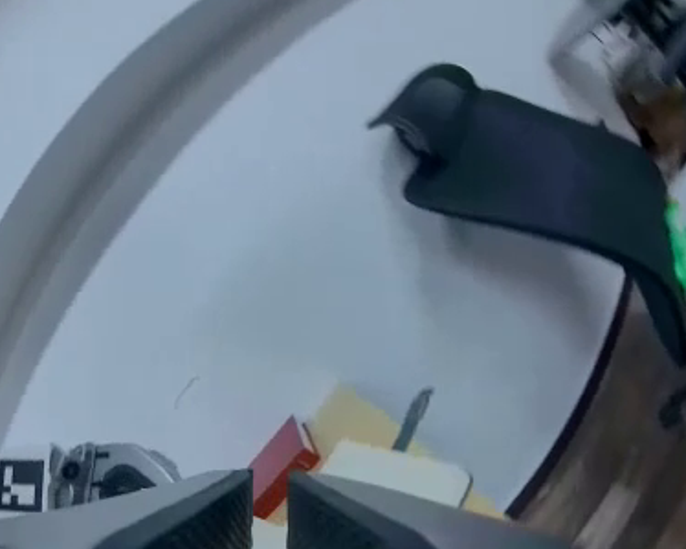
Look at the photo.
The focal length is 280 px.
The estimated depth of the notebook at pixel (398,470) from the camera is 22 cm.
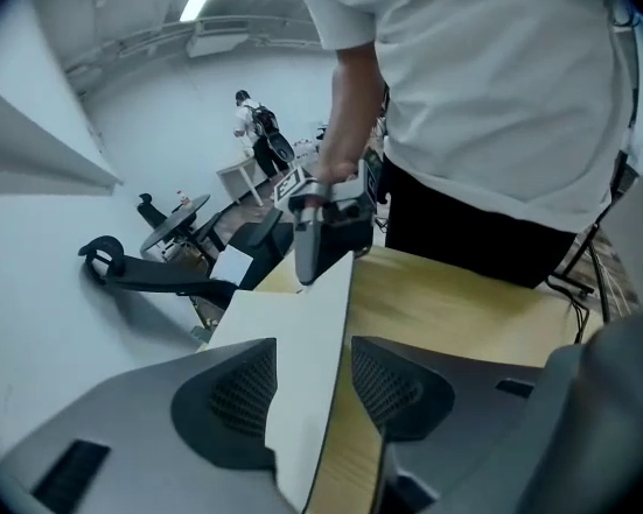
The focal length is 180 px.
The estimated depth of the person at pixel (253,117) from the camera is 186 cm.
